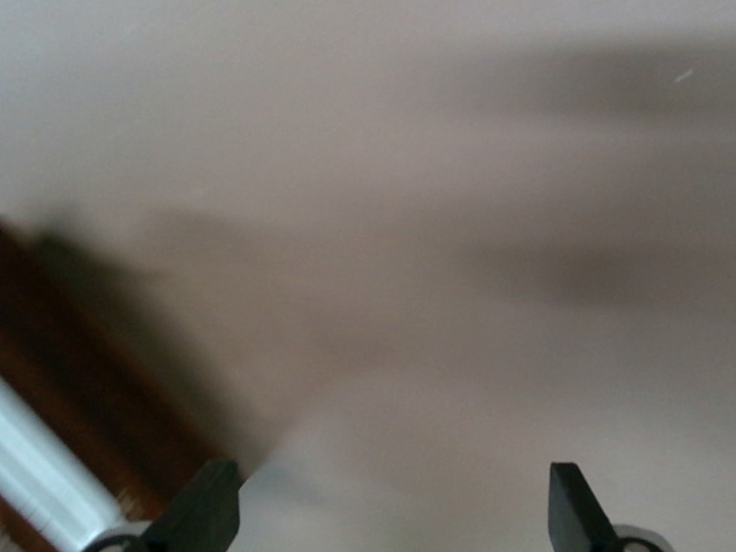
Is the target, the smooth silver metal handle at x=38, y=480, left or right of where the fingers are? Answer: left
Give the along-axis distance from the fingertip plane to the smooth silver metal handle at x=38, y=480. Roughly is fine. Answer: 0.25 meters
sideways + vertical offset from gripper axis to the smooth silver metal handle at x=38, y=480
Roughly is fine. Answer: 0.31 meters left, 0.16 meters down
